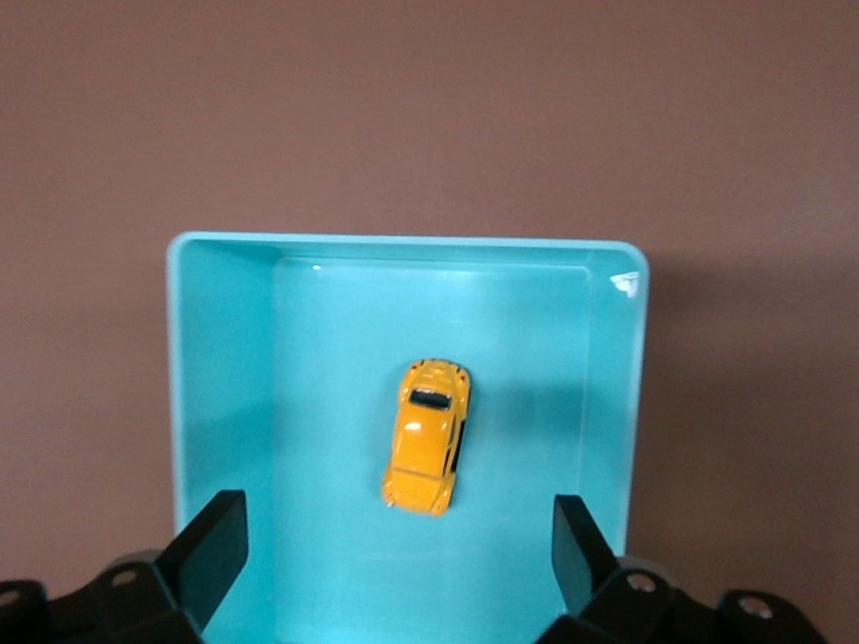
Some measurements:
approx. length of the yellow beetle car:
10.3 centimeters.
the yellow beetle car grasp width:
4.3 centimeters.
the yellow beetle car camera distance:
33.7 centimeters.
